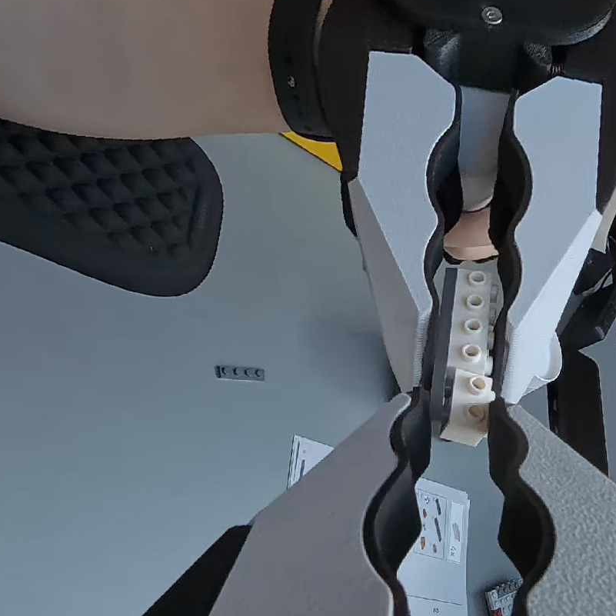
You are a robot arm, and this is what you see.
depth at the grey table at (x=14, y=477) ... 35.4 centimeters
depth order the small dark plate at (x=239, y=373) vs the black plate at (x=440, y=357) - farther ... The small dark plate
range the black plate at (x=440, y=357) to the small cream brick at (x=470, y=404) ... 1.5 centimeters
point (x=158, y=94) farther than the small cream brick at (x=470, y=404) by ... 20.7 centimeters
camera range to the long tan brick at (x=474, y=314) ... 15.7 centimeters
closer: point (x=569, y=586) or point (x=238, y=490) ... Point (x=569, y=586)
which farther point (x=571, y=158) vs point (x=215, y=269) ... Point (x=215, y=269)
